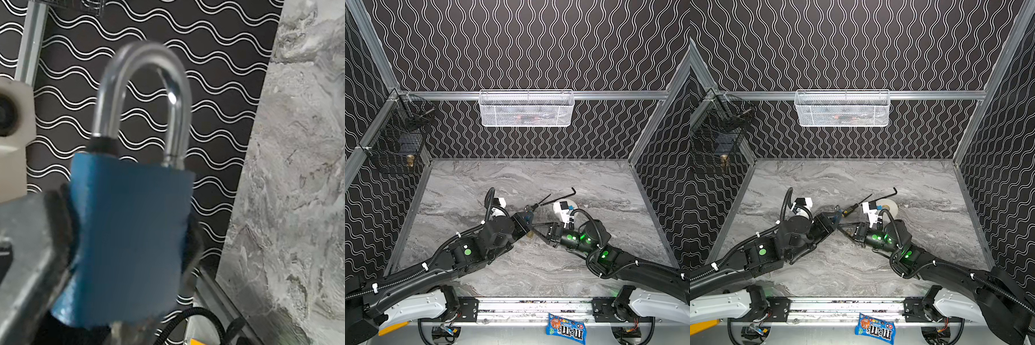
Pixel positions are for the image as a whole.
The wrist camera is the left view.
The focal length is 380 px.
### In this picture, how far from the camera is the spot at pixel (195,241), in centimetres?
10.6 cm

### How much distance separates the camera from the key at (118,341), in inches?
3.5 in

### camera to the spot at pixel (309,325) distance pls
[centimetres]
42.6 cm

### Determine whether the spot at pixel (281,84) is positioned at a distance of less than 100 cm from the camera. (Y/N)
Y

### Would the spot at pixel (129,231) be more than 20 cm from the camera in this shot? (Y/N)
N

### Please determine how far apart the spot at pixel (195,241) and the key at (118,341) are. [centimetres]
3.2 cm

